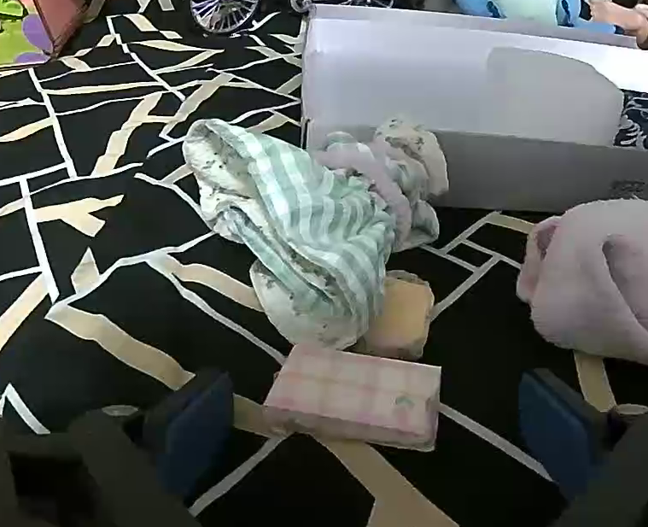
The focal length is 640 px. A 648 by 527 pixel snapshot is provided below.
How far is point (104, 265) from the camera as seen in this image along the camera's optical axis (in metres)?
0.211

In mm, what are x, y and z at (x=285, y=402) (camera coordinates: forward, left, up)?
(155, 10, -34)

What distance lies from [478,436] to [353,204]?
0.233 ft

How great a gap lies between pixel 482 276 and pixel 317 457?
0.099 metres

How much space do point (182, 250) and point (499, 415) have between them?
0.121 m

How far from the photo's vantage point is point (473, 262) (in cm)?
22.8

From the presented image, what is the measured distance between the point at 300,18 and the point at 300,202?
37.7 centimetres

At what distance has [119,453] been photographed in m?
0.086

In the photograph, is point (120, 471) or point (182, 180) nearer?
point (120, 471)

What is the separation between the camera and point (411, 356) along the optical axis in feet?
0.606

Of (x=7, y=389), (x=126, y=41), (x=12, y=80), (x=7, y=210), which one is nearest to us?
(x=7, y=389)

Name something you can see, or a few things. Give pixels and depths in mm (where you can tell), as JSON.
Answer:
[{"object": "white box", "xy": [470, 87]}, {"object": "pink checked packet", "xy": [353, 397], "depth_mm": 156}, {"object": "rolled lilac cloth", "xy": [625, 284], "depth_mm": 167}]

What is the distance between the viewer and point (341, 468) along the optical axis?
0.151m

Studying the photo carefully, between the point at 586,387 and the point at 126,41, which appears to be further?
the point at 126,41

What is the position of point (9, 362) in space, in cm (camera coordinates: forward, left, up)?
(17.0, 9.2, -3.0)

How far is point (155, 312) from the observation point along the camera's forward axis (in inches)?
7.59

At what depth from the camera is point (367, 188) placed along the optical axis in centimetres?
18.2

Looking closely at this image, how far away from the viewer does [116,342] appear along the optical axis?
17.9 cm
